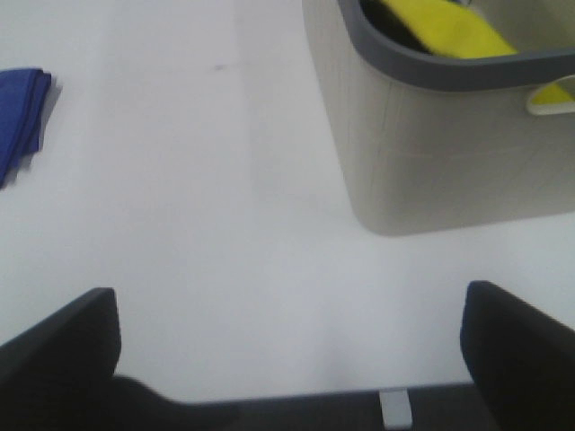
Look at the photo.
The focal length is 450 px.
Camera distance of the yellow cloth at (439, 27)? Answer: About 329 millimeters
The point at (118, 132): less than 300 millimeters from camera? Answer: No
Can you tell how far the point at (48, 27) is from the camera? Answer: About 554 millimeters
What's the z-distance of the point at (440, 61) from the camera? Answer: About 213 millimeters
